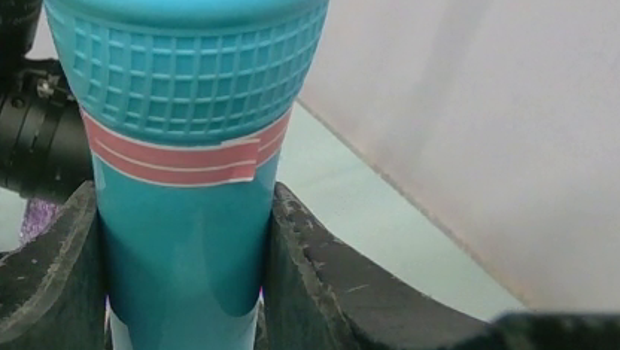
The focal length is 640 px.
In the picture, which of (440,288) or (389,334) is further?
(440,288)

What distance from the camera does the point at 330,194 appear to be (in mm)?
807

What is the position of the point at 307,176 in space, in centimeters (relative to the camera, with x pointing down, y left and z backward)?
(0.1, 0.6, -82.6)

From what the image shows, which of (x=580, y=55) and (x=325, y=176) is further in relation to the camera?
(x=325, y=176)

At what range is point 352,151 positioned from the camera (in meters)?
0.93

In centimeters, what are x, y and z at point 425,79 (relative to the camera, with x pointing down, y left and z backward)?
(-11.7, -13.5, -80.6)

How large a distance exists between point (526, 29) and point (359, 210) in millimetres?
271

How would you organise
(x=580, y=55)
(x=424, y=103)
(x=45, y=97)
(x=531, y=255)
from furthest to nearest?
(x=424, y=103) → (x=531, y=255) → (x=580, y=55) → (x=45, y=97)

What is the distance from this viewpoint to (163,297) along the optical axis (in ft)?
0.38

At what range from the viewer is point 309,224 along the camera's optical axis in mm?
117

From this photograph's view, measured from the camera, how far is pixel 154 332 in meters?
0.12

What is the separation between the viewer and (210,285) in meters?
0.11

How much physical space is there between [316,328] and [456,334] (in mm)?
17

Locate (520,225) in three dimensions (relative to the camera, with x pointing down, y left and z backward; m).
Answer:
(0.053, -0.222, -0.754)

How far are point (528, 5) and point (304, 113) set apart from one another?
0.35 meters

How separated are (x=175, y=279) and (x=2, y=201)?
623mm

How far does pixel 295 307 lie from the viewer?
0.312 feet

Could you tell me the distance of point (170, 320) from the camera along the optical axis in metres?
0.12

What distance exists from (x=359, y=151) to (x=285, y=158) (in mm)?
130

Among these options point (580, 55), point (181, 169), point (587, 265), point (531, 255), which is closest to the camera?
point (181, 169)

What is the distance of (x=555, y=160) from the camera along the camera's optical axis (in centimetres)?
70.1

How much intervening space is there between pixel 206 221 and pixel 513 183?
26.90 inches
